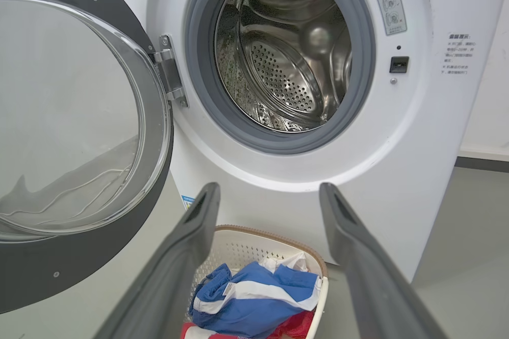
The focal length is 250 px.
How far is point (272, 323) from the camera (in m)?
0.456
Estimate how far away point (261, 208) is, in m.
0.604
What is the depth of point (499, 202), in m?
0.753
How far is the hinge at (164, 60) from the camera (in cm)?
47.2
